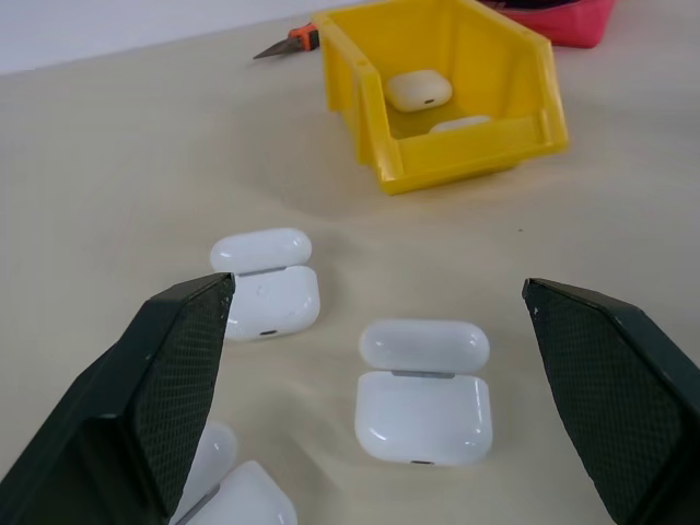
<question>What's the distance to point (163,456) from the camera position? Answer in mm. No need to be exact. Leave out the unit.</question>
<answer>64</answer>
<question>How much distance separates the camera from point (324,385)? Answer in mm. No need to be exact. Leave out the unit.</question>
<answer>182</answer>
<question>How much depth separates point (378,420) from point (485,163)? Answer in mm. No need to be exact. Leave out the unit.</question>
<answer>86</answer>
